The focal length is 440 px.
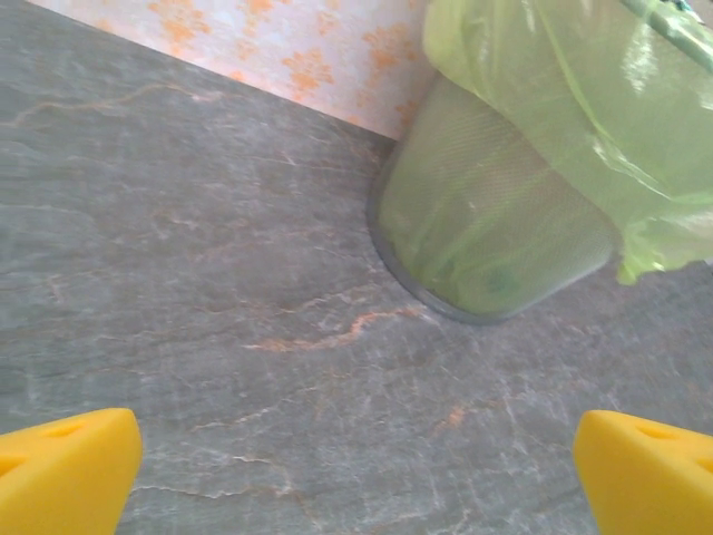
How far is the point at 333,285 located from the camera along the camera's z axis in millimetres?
392

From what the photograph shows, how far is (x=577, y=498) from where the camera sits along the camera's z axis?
1.232 ft

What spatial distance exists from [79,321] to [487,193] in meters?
0.298

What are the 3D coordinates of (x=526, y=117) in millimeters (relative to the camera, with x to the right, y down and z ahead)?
(108, -93, 268)

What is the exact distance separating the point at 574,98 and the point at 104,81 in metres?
0.405

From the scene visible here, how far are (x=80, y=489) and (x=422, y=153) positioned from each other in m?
0.340

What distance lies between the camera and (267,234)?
39.3cm

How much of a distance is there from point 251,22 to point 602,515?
0.503m

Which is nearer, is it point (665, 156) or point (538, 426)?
point (665, 156)

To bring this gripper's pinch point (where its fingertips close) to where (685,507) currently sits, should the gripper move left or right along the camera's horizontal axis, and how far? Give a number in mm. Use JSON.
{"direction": "right", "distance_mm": 49}

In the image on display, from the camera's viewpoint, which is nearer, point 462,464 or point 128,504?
point 128,504

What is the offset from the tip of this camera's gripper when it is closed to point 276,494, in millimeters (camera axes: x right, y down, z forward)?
(-49, 112, 189)

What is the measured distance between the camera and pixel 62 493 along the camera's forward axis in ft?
0.231

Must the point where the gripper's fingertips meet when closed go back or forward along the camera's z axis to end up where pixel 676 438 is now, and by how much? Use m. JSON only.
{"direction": "back", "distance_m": 0.017}

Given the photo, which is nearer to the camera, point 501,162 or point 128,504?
point 128,504

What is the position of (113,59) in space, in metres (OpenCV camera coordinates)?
(-0.237, -0.208, 0.432)

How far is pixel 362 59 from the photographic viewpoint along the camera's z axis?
1.587 ft

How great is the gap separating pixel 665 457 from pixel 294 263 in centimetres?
33.5

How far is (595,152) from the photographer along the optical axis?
255 mm

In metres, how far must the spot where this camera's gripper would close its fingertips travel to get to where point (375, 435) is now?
0.257

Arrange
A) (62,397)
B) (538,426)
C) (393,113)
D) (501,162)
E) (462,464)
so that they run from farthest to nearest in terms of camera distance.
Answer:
(393,113) → (538,426) → (462,464) → (501,162) → (62,397)

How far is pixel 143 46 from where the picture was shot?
0.461m

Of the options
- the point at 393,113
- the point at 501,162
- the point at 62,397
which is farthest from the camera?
the point at 393,113

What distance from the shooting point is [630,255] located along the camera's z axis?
31.5 centimetres

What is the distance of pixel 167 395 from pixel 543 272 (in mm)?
299

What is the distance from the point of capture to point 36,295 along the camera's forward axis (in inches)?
11.33

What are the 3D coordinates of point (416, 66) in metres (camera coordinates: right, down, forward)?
(0.073, -0.226, 0.488)
